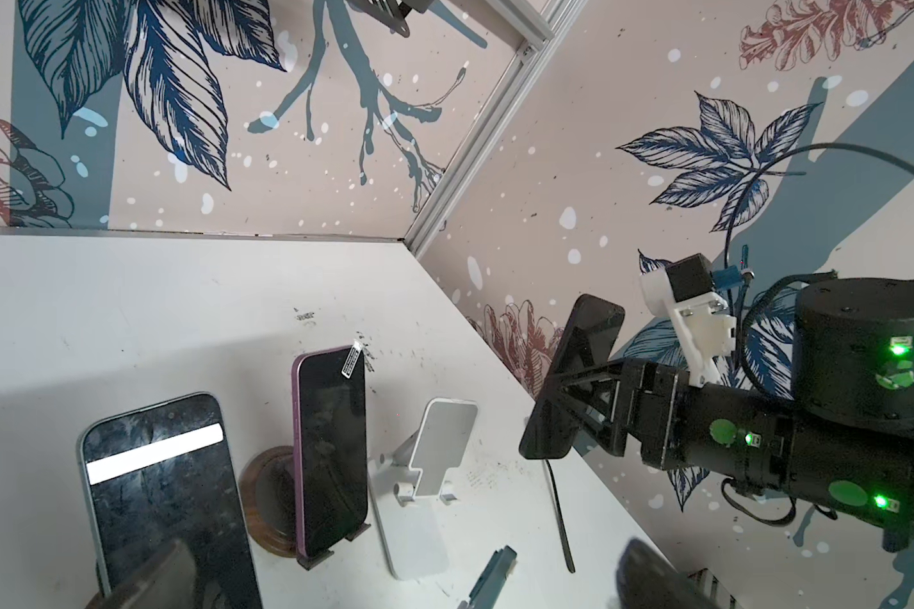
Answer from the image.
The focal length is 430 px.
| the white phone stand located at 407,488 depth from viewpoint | 40.6 centimeters |
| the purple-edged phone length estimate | 14.5 centimeters |
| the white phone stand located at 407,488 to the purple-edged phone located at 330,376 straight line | 14.4 centimeters |
